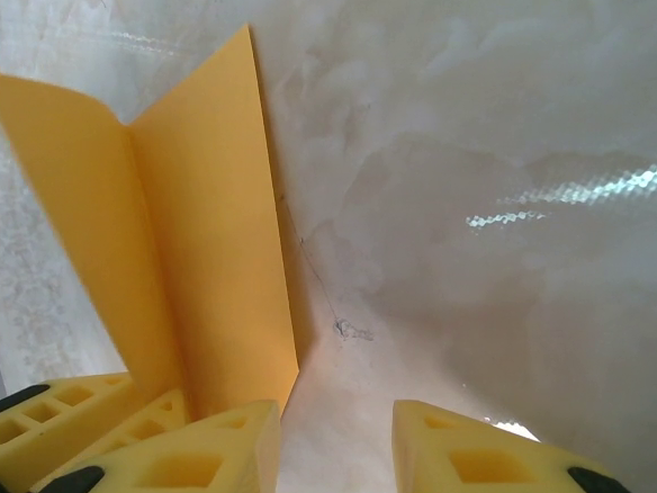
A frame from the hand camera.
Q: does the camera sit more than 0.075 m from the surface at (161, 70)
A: yes
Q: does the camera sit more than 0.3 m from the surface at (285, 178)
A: no
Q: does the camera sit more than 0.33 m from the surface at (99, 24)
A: no
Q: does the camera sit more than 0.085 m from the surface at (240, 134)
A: yes
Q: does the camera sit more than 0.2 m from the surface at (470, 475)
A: no
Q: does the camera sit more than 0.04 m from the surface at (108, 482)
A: yes
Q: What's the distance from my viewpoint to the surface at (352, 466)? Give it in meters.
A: 0.127 m
